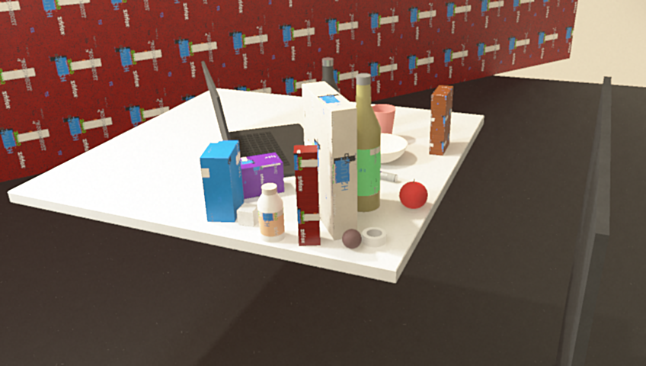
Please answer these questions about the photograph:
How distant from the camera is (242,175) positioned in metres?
1.42

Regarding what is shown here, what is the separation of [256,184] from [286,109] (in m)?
0.66

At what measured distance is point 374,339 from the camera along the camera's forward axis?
2.34 meters

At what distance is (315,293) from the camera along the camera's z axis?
262.9 centimetres

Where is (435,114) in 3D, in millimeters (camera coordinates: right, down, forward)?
(294, -179, 1609)

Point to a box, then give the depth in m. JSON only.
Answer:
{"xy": [440, 120], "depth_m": 1.609}

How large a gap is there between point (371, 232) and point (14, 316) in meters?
1.93

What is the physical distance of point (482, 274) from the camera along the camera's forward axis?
271.9cm

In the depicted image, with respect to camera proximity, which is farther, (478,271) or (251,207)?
(478,271)

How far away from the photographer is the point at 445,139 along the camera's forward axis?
5.405 ft

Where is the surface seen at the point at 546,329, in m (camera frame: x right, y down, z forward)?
(0.862, 0.565, 2.368)

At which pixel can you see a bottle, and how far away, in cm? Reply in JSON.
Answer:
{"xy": [367, 148], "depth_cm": 130.6}

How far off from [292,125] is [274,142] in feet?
0.48

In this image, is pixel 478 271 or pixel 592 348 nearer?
pixel 592 348

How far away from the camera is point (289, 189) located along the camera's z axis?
58.57 inches

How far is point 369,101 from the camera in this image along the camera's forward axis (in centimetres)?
129.2

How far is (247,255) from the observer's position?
9.575ft

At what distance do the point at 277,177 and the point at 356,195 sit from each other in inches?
11.06
